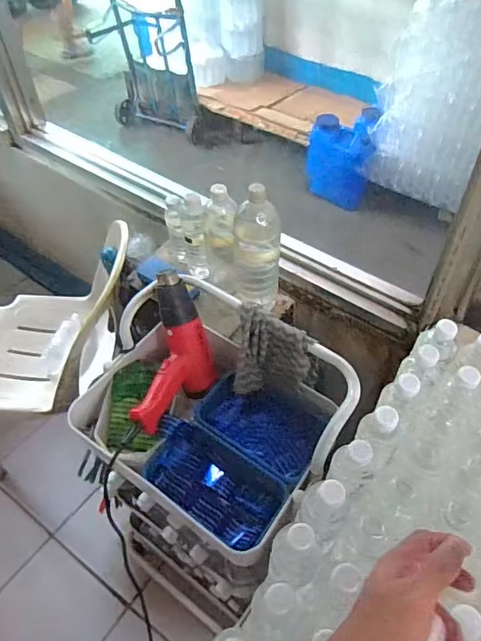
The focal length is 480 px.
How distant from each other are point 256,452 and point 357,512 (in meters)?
0.331

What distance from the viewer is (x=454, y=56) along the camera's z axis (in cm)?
175.1

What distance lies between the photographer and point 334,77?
2.572 metres

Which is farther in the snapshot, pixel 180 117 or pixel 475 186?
pixel 180 117

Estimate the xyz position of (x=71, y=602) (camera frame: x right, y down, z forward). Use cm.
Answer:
(-42.6, 72.0, 127.0)

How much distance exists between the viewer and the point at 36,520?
1.367 meters

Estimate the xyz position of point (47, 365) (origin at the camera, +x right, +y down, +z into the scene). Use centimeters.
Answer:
(-49.5, 11.5, 128.6)

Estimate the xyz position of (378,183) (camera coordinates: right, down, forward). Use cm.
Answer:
(66.6, -66.1, 225.1)

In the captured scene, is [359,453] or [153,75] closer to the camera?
[359,453]

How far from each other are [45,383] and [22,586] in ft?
1.703

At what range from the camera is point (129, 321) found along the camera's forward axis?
859 mm

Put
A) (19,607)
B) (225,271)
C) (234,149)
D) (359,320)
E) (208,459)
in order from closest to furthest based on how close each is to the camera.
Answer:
(208,459), (359,320), (225,271), (19,607), (234,149)

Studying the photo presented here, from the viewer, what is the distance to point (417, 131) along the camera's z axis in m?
2.014

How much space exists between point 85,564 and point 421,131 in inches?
79.09

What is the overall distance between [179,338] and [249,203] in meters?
0.263

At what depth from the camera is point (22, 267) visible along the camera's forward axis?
190.3 cm

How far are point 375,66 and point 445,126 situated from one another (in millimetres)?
810

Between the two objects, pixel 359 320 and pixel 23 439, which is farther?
pixel 23 439

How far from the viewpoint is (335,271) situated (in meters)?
0.995

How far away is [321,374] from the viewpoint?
2.982 feet

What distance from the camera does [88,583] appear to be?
128.9 centimetres

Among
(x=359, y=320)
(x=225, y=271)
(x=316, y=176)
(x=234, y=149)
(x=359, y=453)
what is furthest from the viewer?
(x=234, y=149)

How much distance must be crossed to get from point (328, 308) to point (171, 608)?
2.700ft
